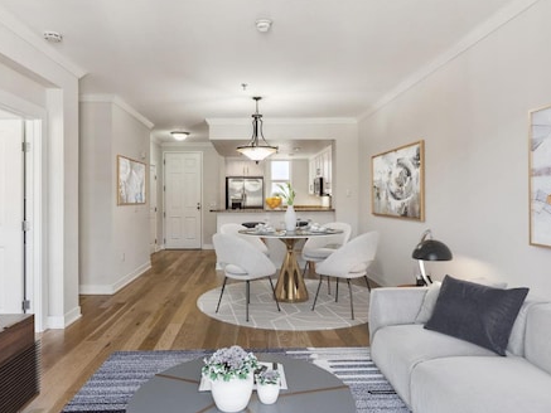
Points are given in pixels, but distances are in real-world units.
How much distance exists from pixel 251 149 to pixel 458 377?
4.46 m

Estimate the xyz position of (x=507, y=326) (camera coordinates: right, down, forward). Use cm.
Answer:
(125, 65, 224)

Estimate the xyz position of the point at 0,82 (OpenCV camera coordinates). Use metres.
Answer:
(-2.10, -0.95, 2.92)

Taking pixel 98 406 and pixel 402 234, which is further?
pixel 402 234

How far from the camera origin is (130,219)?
5.86 meters

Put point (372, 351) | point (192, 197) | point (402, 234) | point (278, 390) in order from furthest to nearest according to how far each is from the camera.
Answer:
point (192, 197)
point (402, 234)
point (372, 351)
point (278, 390)

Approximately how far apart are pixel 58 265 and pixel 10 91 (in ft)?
5.38

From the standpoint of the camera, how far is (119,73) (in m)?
4.14

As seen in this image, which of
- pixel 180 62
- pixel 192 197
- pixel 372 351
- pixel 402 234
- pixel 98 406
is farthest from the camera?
pixel 192 197

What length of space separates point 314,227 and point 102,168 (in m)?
2.86

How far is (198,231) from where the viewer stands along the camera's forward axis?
30.5ft

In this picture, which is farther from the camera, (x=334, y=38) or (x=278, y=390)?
(x=334, y=38)

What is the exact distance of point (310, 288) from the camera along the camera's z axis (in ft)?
17.6

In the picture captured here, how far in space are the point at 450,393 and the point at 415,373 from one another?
0.31 m

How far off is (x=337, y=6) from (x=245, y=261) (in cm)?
245

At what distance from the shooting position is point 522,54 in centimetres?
271

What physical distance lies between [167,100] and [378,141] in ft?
9.73

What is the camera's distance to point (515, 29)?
9.13 feet

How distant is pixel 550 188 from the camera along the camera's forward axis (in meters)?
2.45

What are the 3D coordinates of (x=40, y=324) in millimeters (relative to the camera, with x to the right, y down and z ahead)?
(-2179, 1092, 3609)

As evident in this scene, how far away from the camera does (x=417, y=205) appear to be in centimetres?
435

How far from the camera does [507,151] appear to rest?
9.41 feet
